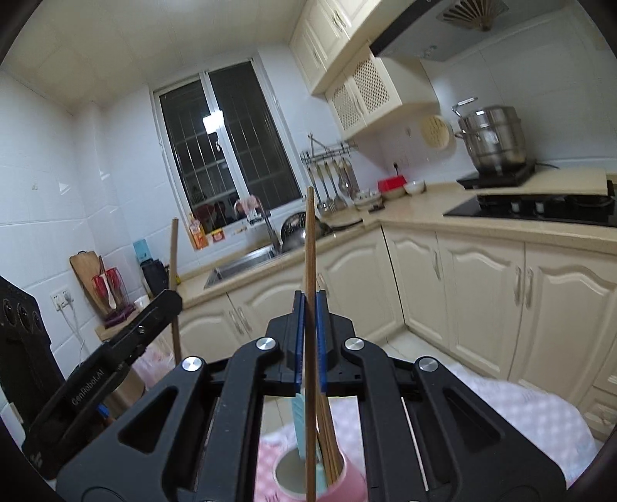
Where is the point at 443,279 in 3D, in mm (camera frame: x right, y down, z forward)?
(569, 178, 902)

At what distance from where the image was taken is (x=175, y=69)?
133.9 centimetres

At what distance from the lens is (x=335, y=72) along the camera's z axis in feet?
4.283

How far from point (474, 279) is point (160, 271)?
1529mm

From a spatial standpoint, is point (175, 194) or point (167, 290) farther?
point (175, 194)

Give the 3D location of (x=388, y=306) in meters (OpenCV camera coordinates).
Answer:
(0.463, 0.407, 1.321)

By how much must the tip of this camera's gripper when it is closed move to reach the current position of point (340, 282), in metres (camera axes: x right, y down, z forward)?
(0.150, 0.193, 1.075)

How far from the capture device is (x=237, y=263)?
55.52 inches

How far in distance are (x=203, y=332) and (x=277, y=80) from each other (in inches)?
70.41

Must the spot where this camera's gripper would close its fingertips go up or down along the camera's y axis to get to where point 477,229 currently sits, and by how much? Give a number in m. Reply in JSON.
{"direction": "up", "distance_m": 0.065}

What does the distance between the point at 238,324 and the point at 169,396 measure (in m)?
1.132

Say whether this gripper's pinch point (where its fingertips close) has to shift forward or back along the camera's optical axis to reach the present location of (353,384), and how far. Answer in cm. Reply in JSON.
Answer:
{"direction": "back", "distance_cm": 6.6}

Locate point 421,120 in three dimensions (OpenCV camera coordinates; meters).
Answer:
(0.694, -0.738, 1.252)

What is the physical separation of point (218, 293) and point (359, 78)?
1.435 m

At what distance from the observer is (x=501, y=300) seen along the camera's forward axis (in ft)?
1.991

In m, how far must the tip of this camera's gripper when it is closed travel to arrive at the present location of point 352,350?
0.057

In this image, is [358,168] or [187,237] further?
[358,168]

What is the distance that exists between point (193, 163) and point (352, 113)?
118.8cm

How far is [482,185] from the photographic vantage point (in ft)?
2.259

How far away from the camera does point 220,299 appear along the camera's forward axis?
1043 mm

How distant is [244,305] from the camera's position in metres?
1.076

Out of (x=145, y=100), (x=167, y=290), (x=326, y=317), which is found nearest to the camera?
(x=326, y=317)

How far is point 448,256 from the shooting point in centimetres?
83.0

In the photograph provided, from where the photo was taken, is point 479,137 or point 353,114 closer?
point 479,137

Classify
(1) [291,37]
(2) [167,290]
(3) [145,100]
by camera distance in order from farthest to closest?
(1) [291,37] > (3) [145,100] > (2) [167,290]

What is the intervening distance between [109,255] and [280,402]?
1.400 meters

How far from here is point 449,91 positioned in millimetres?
970
